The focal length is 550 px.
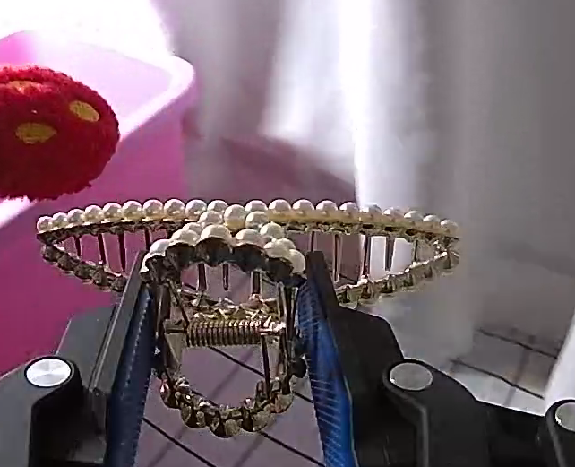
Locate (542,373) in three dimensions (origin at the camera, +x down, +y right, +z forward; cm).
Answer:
(11.2, 19.4, 38.1)

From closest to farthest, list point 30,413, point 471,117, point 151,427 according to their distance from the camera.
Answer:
point 30,413
point 471,117
point 151,427

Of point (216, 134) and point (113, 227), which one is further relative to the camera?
point (216, 134)

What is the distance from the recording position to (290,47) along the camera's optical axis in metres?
0.382

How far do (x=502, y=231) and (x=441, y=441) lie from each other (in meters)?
0.311

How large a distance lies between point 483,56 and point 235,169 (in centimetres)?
27.4

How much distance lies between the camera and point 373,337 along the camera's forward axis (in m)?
0.095

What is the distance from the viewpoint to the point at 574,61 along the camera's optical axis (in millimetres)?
254

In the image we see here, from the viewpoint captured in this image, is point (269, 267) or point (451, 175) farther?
point (451, 175)

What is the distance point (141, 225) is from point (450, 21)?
16.3cm

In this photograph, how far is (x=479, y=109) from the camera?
25.8 centimetres

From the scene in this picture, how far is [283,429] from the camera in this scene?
14.43 inches

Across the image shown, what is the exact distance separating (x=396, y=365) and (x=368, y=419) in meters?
0.011

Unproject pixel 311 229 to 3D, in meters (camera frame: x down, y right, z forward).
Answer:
(-0.001, 0.006, 0.131)

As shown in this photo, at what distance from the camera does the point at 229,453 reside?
35.5 cm

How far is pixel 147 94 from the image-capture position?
382mm

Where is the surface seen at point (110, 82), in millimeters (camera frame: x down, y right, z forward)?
(-118, -139, 406)

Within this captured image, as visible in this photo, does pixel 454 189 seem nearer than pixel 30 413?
No

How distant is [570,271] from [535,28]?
0.179 meters

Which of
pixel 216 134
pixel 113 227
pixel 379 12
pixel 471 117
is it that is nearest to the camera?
pixel 113 227

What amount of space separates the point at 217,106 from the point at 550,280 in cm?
29.0

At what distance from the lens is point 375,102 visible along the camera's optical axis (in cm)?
26.7

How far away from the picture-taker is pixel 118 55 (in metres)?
0.383
